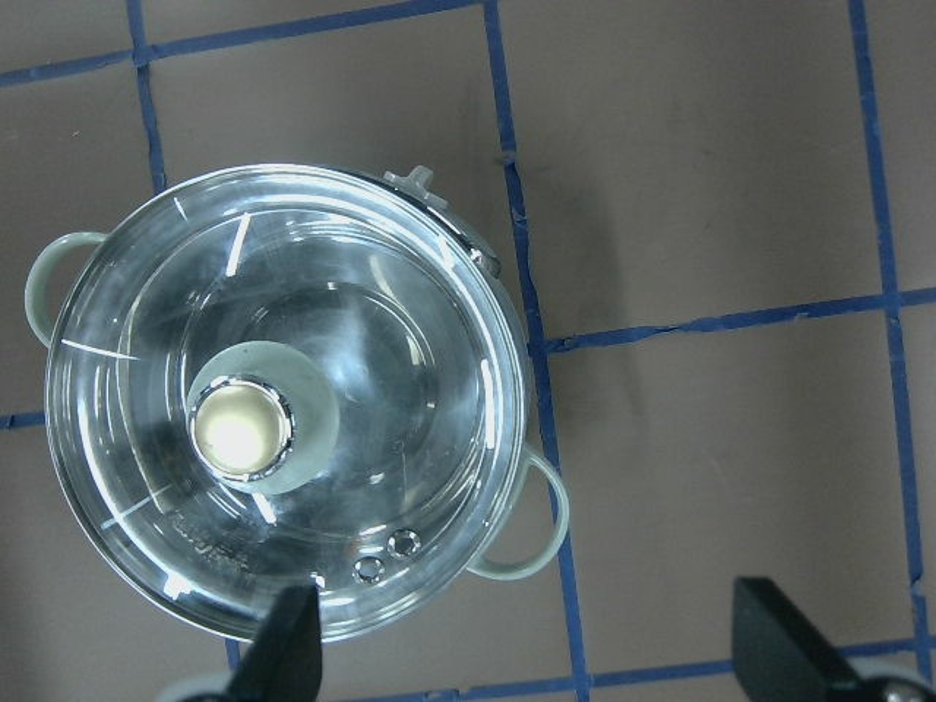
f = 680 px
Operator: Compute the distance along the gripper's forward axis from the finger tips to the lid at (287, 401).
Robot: Roughly 12.4 cm.
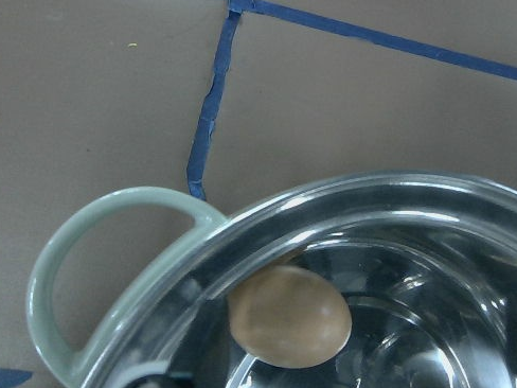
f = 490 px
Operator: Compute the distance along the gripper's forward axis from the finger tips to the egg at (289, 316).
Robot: Roughly 6.3 cm.
